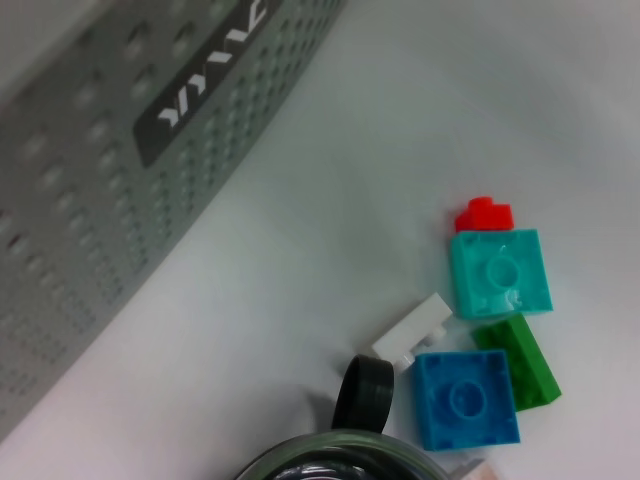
Let me know the depth of the point at (107, 77). Report lengths in cm. 8.6 centimetres
Distance between the point at (621, 100) and the point at (364, 263) please
Report lengths in cm. 14.3 centimetres
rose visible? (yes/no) No
Quick one: depth of the cup handle (cm)? Not visible? Then just say absent. 17.3 centimetres
